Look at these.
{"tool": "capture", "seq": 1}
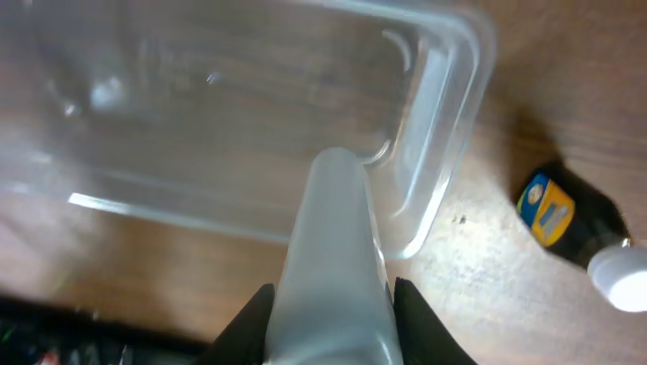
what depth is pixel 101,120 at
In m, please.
The depth is 0.282 meters.
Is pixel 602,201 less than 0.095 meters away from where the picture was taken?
no
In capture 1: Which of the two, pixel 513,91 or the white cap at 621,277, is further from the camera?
Pixel 513,91 is the farther one.
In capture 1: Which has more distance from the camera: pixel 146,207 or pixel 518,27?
pixel 146,207
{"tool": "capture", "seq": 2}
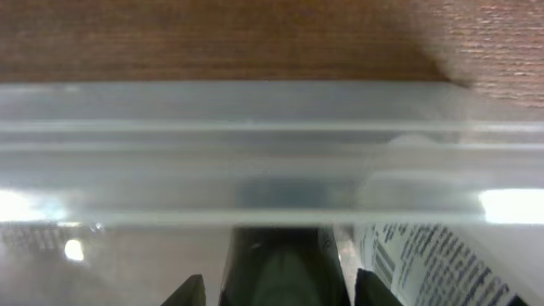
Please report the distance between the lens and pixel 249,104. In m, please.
Maybe 0.133 meters.
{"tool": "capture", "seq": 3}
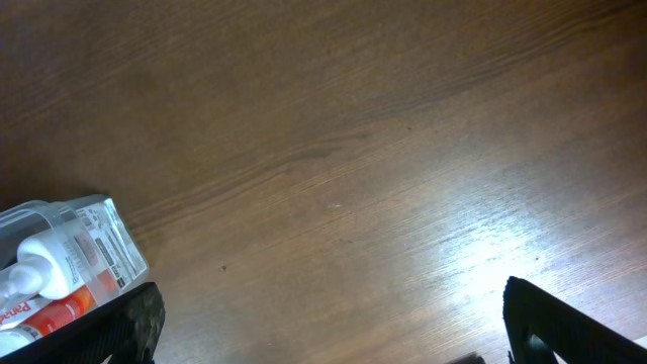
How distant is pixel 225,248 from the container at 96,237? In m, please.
That's roughly 0.131 meters.
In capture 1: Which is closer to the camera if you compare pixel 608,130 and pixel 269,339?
Pixel 269,339 is nearer the lens.
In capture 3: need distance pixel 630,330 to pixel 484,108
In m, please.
About 0.344 meters apart.
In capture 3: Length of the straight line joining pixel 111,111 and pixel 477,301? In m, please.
That's roughly 0.486 meters.
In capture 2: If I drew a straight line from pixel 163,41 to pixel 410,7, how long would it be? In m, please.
~0.085 meters
